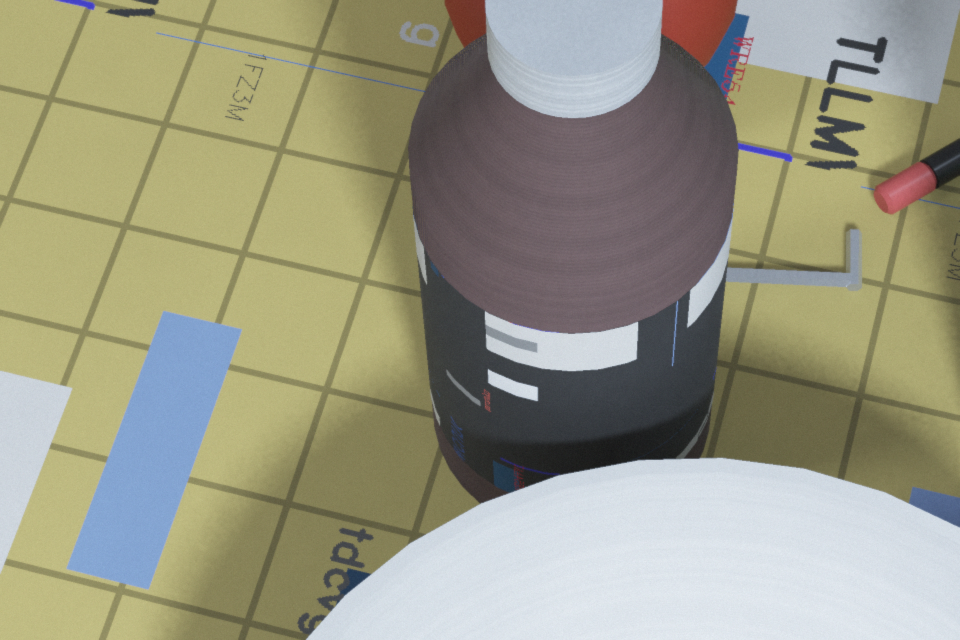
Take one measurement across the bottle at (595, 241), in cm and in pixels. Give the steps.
True size: about 5.9 cm
Edge pixels: (417, 257), (730, 230)
Size in pixels = sqrt((730 - 417)^2 + (257 - 230)^2) = 314 px
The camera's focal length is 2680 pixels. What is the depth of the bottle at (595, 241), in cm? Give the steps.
Depth = focal length * true size / size in pixels = 2680 * 5.9 / 314 = 50.4 cm
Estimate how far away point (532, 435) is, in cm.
53.4
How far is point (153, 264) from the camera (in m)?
0.609
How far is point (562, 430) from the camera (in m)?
0.530
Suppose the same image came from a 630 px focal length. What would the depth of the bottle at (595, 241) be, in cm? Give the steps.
Depth = focal length * true size / size in pixels = 630 * 5.9 / 314 = 11.8 cm
